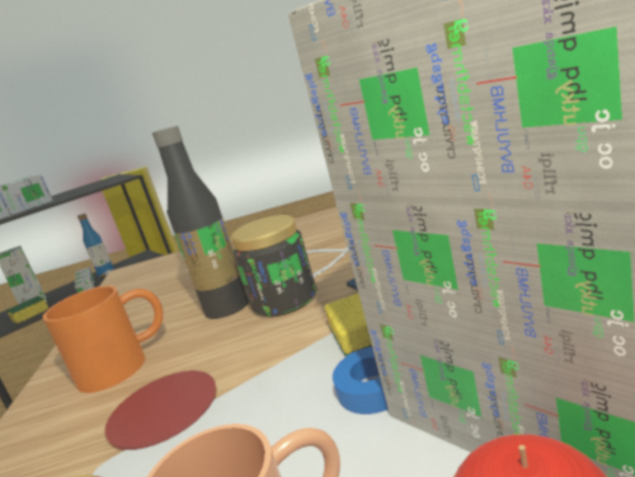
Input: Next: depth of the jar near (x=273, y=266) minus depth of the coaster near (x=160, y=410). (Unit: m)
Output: 0.096
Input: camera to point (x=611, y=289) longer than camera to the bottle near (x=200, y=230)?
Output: no
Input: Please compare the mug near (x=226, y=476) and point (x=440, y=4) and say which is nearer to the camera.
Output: point (x=440, y=4)
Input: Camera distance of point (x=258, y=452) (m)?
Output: 0.281
